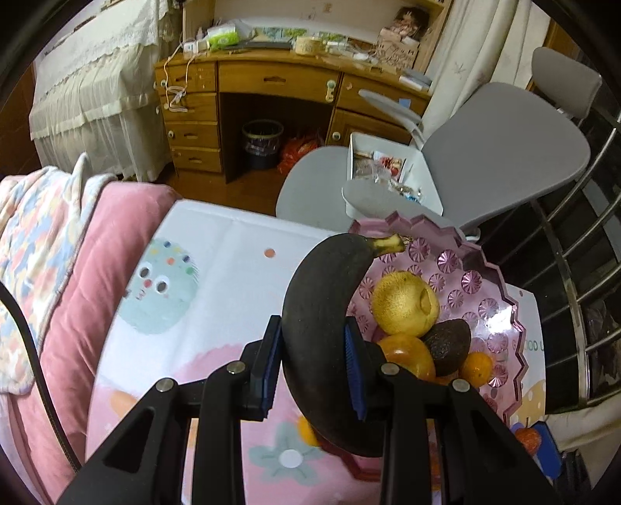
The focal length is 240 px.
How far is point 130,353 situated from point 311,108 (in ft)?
4.387

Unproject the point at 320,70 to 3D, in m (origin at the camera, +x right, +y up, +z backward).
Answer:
(0.040, 0.699, -0.661)

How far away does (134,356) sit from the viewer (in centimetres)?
18.9

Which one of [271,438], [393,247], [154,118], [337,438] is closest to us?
[337,438]

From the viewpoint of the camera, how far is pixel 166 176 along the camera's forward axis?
1192 millimetres

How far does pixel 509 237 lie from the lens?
21.26 inches

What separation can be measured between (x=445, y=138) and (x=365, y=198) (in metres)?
0.495

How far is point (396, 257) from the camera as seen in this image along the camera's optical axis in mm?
256

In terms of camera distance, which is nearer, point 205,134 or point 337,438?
point 337,438

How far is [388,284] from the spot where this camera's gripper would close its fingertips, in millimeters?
108

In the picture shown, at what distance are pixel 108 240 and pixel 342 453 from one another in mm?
558

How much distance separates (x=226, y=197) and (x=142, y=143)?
1.908ft

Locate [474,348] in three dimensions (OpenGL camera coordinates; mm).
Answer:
(200, -103, -226)

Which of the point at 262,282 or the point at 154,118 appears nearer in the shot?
the point at 262,282

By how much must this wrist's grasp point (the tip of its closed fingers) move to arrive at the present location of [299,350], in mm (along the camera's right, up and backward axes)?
(-4, -3, 31)

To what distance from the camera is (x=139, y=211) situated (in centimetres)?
43.8

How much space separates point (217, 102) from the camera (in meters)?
0.807

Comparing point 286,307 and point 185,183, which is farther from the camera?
point 185,183

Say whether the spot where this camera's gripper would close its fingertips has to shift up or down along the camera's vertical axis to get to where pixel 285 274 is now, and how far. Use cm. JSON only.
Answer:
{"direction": "up", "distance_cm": 2.3}

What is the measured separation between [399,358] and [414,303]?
51 millimetres

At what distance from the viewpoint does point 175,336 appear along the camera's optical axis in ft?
0.693

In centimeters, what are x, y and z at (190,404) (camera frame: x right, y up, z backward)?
(-4.0, -4.8, -6.3)

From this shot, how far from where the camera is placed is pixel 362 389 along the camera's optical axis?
0.232 ft

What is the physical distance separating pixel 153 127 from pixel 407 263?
1361 millimetres

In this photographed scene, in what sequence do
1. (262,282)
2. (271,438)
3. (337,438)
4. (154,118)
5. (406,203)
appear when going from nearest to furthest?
(337,438) < (271,438) < (262,282) < (406,203) < (154,118)

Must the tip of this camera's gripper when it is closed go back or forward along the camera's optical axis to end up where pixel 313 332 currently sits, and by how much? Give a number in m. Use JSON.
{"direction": "back", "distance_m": 0.029}

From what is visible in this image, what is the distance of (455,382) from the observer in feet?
0.214
